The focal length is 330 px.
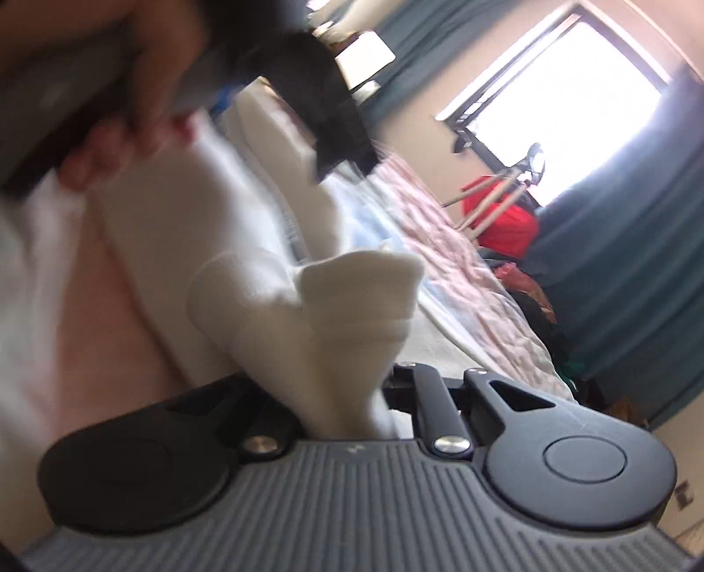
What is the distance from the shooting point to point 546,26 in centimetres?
137.6

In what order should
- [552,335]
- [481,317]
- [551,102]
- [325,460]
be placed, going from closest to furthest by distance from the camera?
[325,460] < [481,317] < [552,335] < [551,102]

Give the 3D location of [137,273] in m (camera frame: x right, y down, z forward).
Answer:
(-0.107, -0.001, 0.134)

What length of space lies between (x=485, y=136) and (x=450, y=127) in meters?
0.232

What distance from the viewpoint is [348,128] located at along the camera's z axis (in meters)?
0.161

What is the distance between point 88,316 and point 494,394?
161 millimetres

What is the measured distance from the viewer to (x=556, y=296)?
1523 millimetres

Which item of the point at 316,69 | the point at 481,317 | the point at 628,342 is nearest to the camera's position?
the point at 316,69

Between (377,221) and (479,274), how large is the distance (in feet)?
1.116

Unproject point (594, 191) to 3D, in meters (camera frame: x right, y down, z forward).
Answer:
(1.229, -0.434, 1.358)

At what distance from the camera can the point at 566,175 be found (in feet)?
5.161

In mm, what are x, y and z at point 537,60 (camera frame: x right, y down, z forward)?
(1126, -1355, 1525)

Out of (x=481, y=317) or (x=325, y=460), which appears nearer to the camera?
(x=325, y=460)

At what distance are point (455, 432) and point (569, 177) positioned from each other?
2.012 meters

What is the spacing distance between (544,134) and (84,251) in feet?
6.866

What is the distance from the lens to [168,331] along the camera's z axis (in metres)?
0.130

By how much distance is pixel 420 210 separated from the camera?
0.639 metres

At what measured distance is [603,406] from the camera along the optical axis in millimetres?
1403

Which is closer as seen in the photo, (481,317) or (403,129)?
(481,317)

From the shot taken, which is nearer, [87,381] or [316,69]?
[87,381]

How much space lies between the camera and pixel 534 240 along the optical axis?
151.6 centimetres

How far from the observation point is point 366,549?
3.4cm

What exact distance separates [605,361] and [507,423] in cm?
194.5
